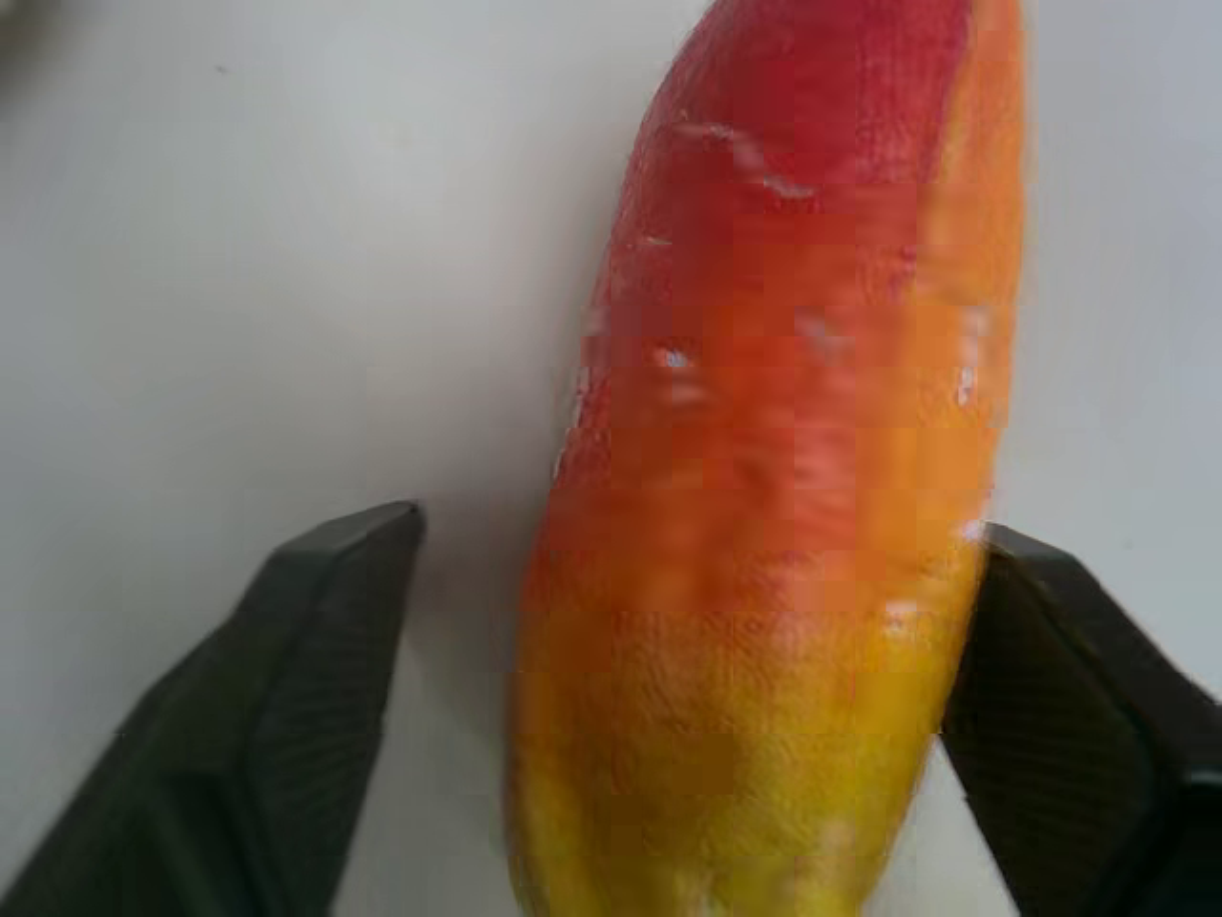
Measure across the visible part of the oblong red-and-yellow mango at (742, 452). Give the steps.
Real span ~ 3.9 cm
Edges: (575, 425), (989, 492)
Span in pixels = sqrt((989 - 575)**2 + (492 - 425)**2) = 419 px
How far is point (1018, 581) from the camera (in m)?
0.074
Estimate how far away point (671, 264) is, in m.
0.067
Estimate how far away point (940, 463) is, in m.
0.064
